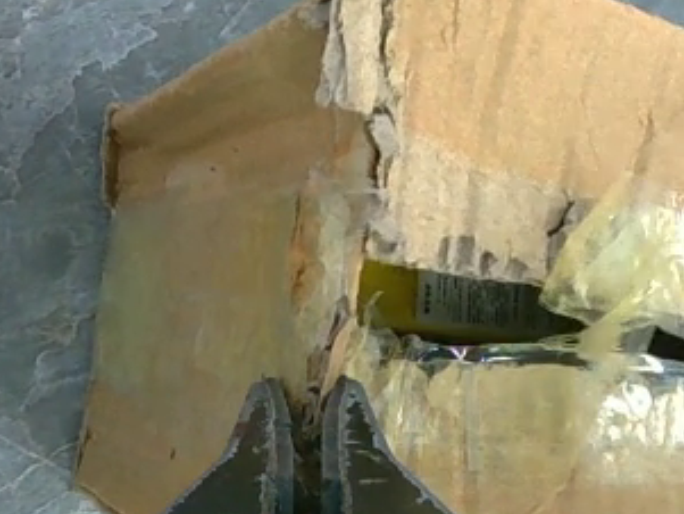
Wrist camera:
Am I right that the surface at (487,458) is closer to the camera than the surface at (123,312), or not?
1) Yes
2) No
1
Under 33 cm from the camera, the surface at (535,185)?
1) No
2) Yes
2
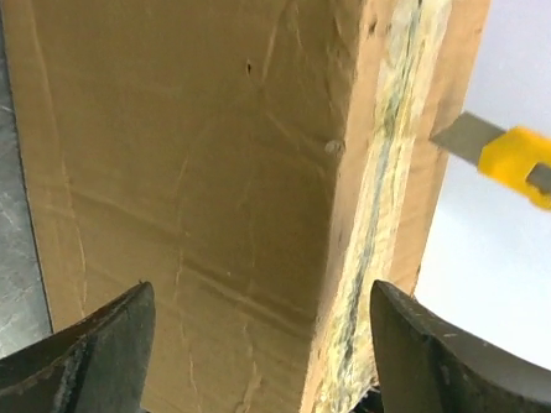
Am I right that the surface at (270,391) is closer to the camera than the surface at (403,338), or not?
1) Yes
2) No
2
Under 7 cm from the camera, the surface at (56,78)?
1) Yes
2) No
2
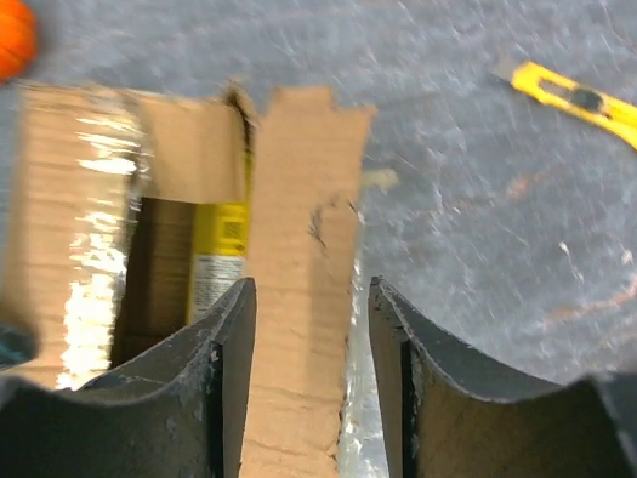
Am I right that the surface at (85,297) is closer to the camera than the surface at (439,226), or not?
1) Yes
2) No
1
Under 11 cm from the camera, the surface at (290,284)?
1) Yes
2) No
2
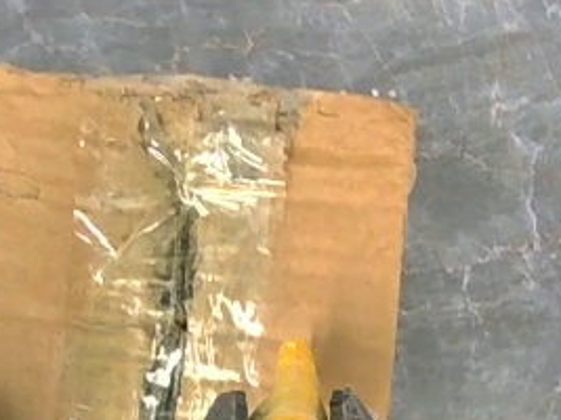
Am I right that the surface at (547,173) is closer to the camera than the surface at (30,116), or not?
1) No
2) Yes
1
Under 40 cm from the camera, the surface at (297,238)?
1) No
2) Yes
2
